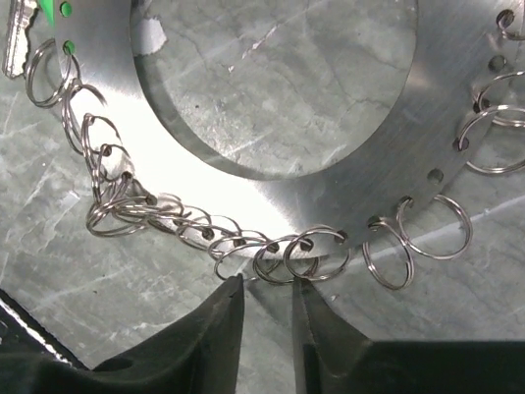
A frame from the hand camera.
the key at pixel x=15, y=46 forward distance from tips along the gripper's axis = 6.5 cm
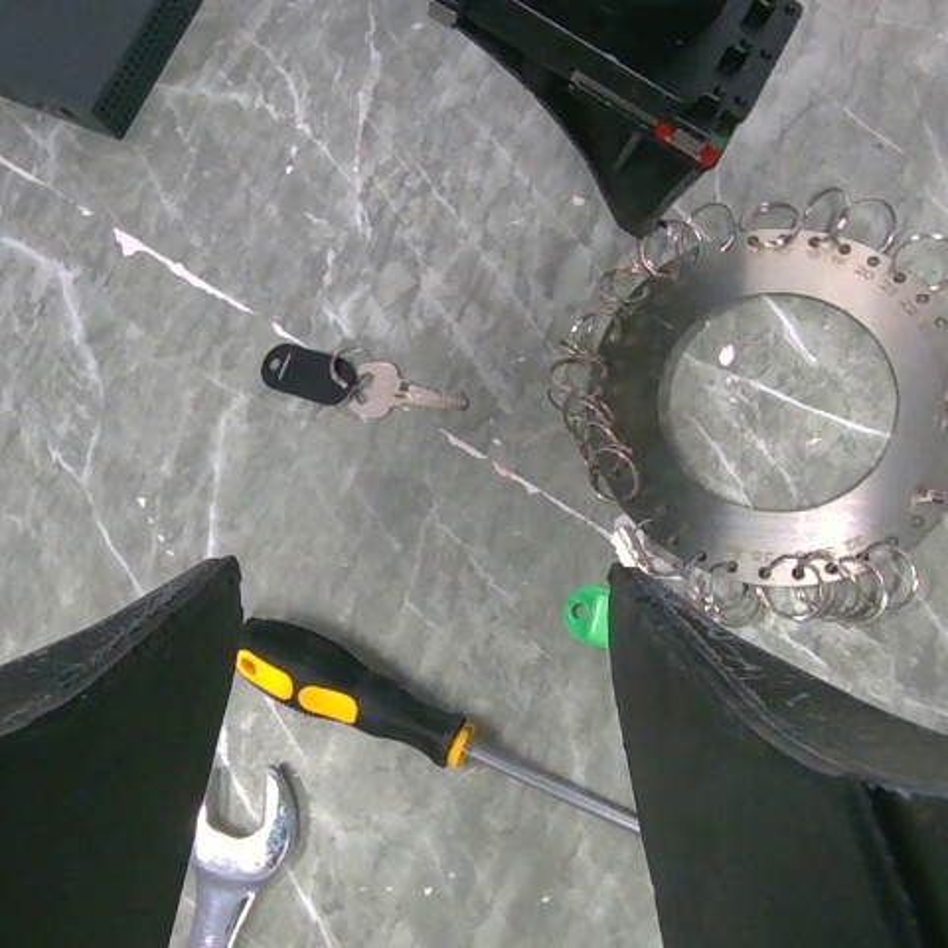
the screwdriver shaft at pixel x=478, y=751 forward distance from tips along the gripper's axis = 4.2 cm
